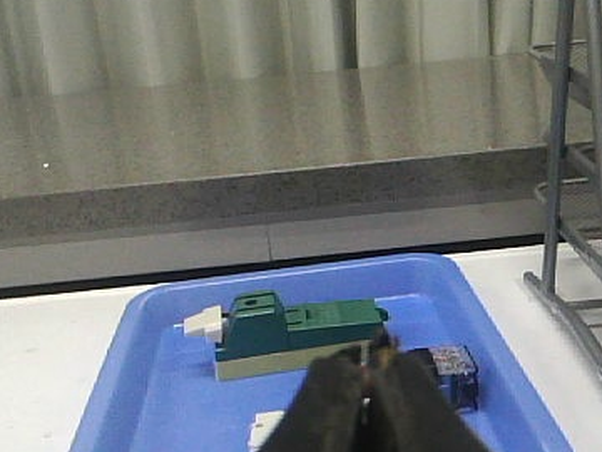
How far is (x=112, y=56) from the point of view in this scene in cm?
135.2

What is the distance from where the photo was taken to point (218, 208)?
0.749 metres

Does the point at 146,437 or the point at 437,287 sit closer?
the point at 146,437

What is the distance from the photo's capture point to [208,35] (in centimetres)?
132.7

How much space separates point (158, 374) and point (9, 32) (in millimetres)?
935

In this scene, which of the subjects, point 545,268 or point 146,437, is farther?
point 545,268

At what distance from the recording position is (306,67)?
1.327m

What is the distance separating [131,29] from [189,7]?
0.097 metres

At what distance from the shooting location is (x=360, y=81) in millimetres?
1178

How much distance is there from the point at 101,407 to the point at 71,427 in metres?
0.054

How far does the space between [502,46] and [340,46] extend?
0.260 metres

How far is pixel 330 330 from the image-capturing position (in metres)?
0.568

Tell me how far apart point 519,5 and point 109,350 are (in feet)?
3.073

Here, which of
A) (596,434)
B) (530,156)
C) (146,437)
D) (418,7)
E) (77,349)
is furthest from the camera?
(418,7)

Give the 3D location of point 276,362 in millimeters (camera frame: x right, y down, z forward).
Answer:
(-16, 94, 570)

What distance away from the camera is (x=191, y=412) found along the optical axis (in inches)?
21.21

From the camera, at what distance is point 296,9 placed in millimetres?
1301

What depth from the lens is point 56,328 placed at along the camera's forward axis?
0.700m

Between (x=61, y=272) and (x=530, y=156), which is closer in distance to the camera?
(x=530, y=156)

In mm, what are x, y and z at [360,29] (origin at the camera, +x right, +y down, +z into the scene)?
(94, -310, 1287)

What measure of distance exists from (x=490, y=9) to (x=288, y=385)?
0.914 meters

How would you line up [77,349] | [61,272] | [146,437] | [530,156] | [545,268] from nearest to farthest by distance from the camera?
[146,437] → [545,268] → [77,349] → [530,156] → [61,272]

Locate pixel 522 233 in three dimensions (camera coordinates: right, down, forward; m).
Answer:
(0.208, 0.007, 0.759)
